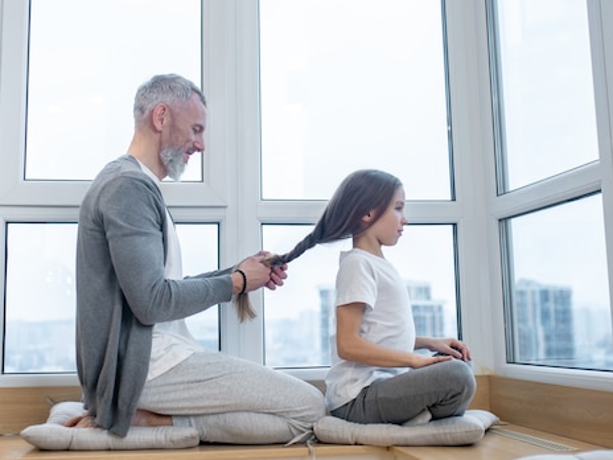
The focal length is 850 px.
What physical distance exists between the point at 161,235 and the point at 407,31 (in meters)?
1.33

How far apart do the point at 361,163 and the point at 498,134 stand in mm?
497

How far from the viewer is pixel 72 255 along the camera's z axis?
2870 millimetres

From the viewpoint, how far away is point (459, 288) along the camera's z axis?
3.03 meters

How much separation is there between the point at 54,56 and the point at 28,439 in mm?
1360

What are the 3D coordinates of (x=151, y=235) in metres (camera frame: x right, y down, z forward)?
(-0.42, 0.02, 2.30)

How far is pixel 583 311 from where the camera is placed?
2.41m

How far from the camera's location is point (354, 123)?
309 centimetres

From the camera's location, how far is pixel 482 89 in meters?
3.08

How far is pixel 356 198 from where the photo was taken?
8.38 feet

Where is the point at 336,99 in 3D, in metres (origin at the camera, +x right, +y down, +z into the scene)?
(0.11, -0.47, 3.09)

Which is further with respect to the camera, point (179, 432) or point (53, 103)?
point (53, 103)

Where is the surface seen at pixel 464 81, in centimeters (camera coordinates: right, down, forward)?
(58, -55, 312)

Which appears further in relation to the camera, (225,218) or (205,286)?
(225,218)

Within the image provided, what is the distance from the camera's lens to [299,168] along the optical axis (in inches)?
119

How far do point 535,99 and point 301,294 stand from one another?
1.01 meters

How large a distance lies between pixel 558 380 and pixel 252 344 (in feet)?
3.25

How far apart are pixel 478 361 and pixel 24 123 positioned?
5.79 ft

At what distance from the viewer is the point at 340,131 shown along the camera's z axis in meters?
3.08

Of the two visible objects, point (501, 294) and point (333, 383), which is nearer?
point (333, 383)

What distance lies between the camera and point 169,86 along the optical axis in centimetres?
256
